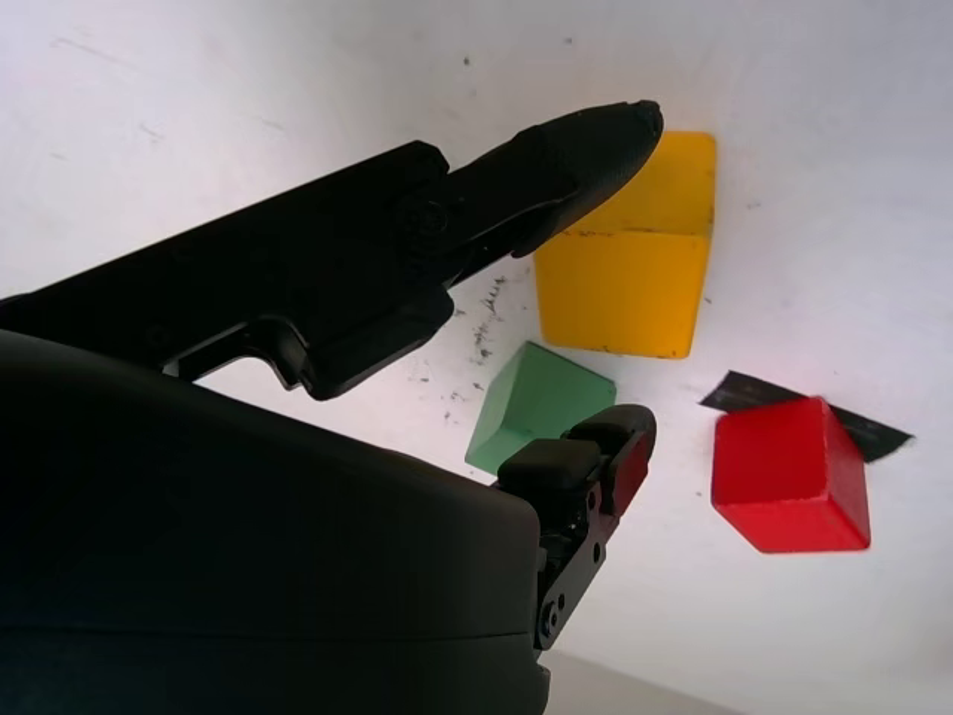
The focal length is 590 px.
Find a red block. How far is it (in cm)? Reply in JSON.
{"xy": [789, 487], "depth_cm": 22.8}
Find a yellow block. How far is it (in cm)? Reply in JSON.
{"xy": [620, 279], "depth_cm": 15.3}
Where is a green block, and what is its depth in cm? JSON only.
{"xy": [541, 395], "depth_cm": 25.3}
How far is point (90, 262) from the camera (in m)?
0.315
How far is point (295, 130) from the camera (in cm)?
21.0
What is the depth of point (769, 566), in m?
0.386
